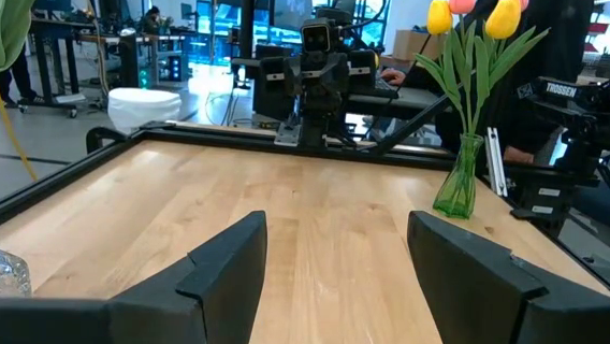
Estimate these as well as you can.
Does the spot at pixel (111,39) lie beyond 2 m of the camera? Return a boolean.
True
How far off is the spot at pixel (106,264) from whoever took this picture, in m?
Around 0.359 m
Report the depth difference of the spot at pixel (192,25) with respect to the spot at pixel (301,264). Measure in m.
Around 4.039 m
Estimate the distance that separates the spot at pixel (531,289) and the spot at pixel (608,331). Measure in m.
Around 0.017 m
Guess how far the spot at pixel (608,331) is from the lens. Measure in m.
Around 0.044 m
Compare the depth of the spot at pixel (531,289) and the spot at pixel (379,330); which is closer to the camera?
The spot at pixel (531,289)
